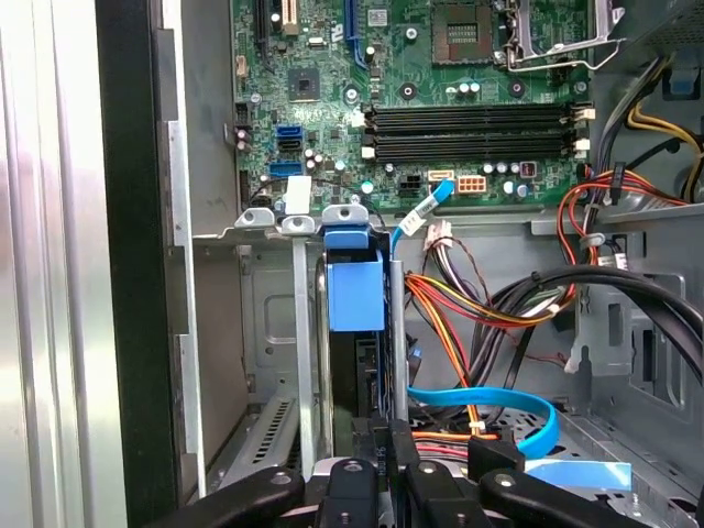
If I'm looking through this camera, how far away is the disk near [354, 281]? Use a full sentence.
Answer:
The range from the camera to the disk near [354, 281] is 16.8 cm.
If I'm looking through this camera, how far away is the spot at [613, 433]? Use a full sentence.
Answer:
The range from the camera to the spot at [613, 433] is 28.0 cm.
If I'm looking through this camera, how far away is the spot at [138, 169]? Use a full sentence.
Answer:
The range from the camera to the spot at [138, 169] is 15.1 cm.
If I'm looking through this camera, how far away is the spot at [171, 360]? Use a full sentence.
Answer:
The range from the camera to the spot at [171, 360] is 15.5 cm.
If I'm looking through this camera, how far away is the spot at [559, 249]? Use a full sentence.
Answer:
The range from the camera to the spot at [559, 249] is 32.1 cm.
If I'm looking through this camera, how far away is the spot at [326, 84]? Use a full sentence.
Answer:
The range from the camera to the spot at [326, 84] is 30.6 cm.
